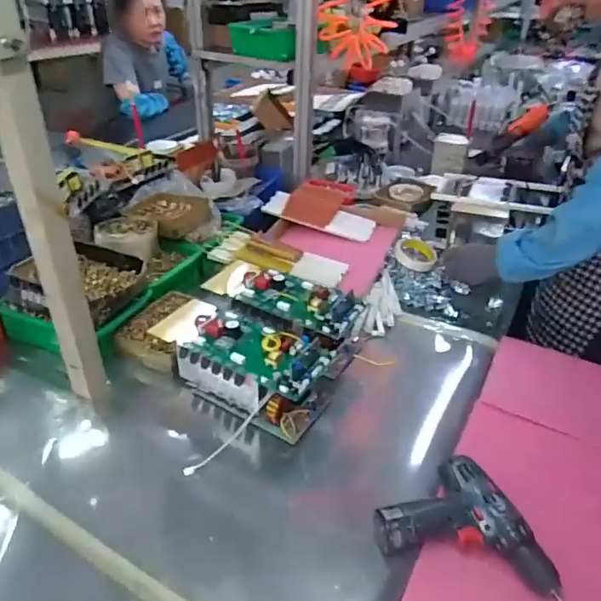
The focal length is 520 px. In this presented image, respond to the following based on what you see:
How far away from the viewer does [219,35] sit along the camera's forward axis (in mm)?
1589

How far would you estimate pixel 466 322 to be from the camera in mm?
1070

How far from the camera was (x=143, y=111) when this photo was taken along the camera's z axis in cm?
230.3

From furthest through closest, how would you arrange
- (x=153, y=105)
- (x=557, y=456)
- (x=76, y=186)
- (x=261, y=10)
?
(x=153, y=105) > (x=261, y=10) > (x=76, y=186) > (x=557, y=456)

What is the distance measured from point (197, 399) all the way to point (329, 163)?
1.056 meters

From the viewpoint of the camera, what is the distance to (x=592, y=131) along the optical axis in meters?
1.090

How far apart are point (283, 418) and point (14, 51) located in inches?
23.65

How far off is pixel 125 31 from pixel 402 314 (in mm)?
2022

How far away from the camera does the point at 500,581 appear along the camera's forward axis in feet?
2.089

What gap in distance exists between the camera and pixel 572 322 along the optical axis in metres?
1.214

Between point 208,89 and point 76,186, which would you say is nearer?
point 76,186

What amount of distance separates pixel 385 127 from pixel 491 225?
0.779 meters

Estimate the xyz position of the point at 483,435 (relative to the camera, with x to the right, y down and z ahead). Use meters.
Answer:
(0.324, 0.238, 0.913)

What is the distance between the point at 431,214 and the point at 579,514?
2.904 feet

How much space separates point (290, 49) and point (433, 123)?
1.209 metres

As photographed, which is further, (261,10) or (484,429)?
(261,10)

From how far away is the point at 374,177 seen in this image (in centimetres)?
167.3

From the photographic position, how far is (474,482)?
2.243ft

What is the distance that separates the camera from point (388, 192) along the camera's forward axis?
1600 millimetres

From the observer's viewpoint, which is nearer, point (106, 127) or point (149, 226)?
point (149, 226)

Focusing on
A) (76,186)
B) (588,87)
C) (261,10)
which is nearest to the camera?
(588,87)

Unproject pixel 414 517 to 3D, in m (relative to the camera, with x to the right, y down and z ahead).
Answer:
(0.141, 0.266, 0.635)

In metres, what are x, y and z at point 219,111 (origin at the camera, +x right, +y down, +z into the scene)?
(-0.388, -0.901, 2.467)
